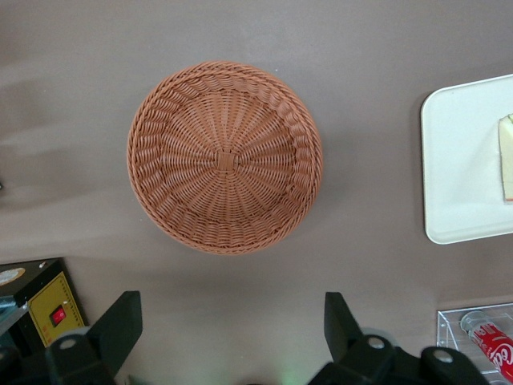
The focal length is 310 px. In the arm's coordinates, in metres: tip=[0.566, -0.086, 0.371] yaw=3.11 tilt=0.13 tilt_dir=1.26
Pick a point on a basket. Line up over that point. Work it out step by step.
Basket: at (225, 152)
Spot straight below the gripper: (257, 166)
Gap right in the image: about -0.050 m
Gap up in the image: about 0.022 m
Image right, in the arm's axes = (cos(yaw), sin(yaw)) = (cos(3.11), sin(3.11)) = (-1.000, 0.032)
Image up, in the arm's axes = (-sin(yaw), cos(yaw)) = (-0.032, -1.000)
Move = gap right * image right + gap up * image up = -0.050 * (-1.000, 0.032) + 0.022 * (-0.032, -1.000) = (0.049, -0.024) m
New position = tip + move = (0.566, -0.086) + (0.049, -0.024) = (0.615, -0.110) m
Distance to move = sqrt(0.049^2 + (-0.024)^2) = 0.055 m
Lined up to begin with (within 0.02 m)? 0.055 >= 0.02, so no
